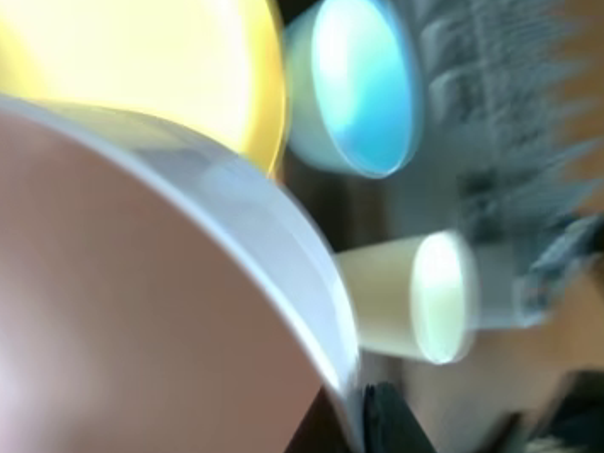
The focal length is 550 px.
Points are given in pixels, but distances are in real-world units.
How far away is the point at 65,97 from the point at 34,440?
5.96 inches

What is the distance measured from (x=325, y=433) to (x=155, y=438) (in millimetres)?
79

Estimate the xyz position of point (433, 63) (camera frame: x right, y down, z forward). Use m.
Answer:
(0.097, -0.120, 0.400)

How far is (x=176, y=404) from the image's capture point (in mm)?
137

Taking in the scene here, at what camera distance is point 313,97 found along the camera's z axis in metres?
0.305

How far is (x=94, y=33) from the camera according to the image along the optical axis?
0.252 meters

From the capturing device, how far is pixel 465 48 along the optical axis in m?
0.385

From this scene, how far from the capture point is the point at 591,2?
0.810m

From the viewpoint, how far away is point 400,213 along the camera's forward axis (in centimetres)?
43.9

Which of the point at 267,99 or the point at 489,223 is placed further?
the point at 489,223

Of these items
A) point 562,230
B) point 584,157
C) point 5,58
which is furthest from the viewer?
point 584,157

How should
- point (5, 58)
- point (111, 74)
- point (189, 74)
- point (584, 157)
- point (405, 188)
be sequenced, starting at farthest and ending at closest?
point (584, 157)
point (405, 188)
point (189, 74)
point (111, 74)
point (5, 58)

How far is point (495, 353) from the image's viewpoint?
0.598 metres

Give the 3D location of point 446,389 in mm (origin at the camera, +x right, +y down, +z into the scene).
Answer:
(132, 148, 495)

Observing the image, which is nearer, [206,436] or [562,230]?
[206,436]

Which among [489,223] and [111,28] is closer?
[111,28]

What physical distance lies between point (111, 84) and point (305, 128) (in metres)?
0.110

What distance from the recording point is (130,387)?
5.48 inches

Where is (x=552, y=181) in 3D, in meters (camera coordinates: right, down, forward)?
(0.282, -0.051, 0.599)

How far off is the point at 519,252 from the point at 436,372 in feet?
0.478

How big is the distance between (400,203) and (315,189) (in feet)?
0.329

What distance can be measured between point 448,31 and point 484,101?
5.7 centimetres

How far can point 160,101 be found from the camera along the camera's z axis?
27.7cm
